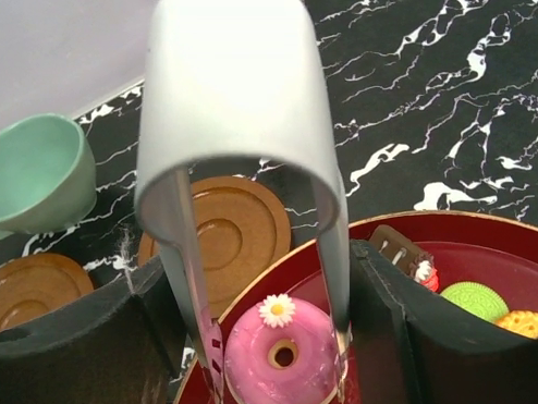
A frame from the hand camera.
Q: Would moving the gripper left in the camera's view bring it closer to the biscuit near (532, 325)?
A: no
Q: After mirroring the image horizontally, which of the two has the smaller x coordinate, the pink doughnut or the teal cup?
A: the pink doughnut
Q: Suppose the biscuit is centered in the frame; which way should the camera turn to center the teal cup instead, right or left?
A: left
